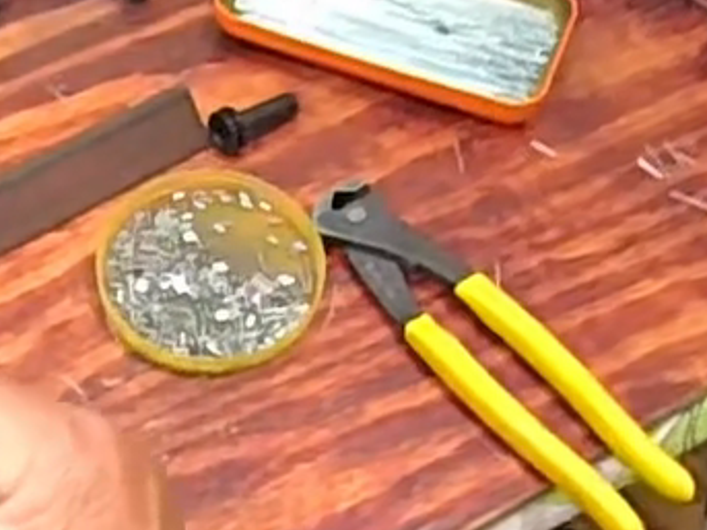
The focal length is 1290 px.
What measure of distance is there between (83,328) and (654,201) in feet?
0.77

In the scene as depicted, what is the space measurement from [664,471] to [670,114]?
0.571 ft

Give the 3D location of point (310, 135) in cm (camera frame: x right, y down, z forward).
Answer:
(-1.8, -5.3, 52.7)

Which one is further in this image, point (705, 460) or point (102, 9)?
point (705, 460)

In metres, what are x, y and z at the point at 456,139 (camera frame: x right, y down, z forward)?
(0.042, -0.052, 0.539)

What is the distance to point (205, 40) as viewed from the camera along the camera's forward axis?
55.7 centimetres

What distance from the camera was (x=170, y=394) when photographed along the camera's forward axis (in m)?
0.46

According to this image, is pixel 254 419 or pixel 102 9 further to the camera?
pixel 102 9

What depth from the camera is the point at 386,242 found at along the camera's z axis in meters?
0.49

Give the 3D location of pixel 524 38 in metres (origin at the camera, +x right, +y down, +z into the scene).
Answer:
(0.072, -0.097, 0.564)

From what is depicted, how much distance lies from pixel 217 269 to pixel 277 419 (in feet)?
0.21

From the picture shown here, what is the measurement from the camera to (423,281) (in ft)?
1.61

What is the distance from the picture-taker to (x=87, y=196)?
497 mm

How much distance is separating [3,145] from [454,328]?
0.635ft

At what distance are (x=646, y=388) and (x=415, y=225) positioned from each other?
0.346ft

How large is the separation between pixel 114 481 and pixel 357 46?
34.3 centimetres

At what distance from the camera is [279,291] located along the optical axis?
1.579ft

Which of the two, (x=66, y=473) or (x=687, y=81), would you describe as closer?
(x=66, y=473)

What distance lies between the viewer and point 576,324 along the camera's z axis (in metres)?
0.49

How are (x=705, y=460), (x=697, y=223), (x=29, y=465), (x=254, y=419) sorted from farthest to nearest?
(x=705, y=460) > (x=697, y=223) > (x=254, y=419) > (x=29, y=465)

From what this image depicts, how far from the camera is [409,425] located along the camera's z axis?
0.46 metres

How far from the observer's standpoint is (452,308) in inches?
19.36

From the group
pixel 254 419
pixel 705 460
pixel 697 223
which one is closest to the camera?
pixel 254 419
